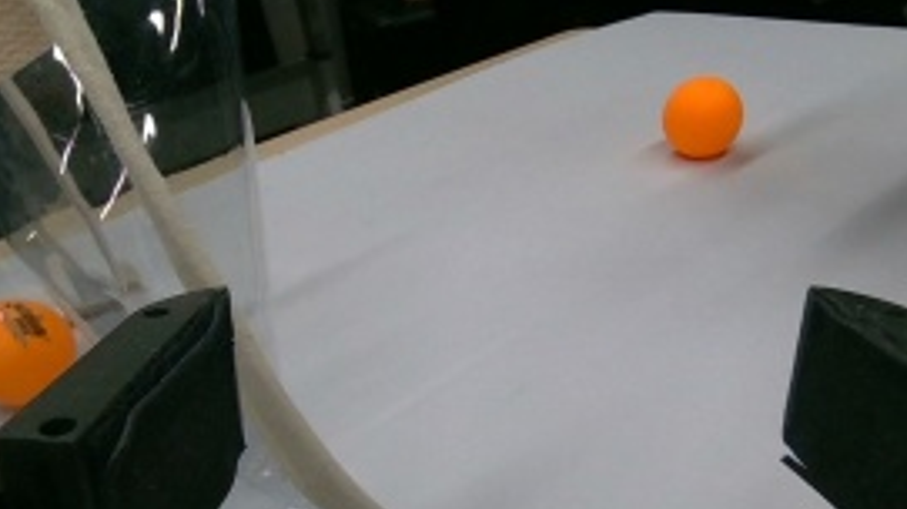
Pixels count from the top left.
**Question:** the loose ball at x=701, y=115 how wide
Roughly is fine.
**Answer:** 40 millimeters

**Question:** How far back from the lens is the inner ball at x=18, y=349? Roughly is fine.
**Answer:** 257 millimeters

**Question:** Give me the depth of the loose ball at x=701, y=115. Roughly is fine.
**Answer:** 364 millimeters

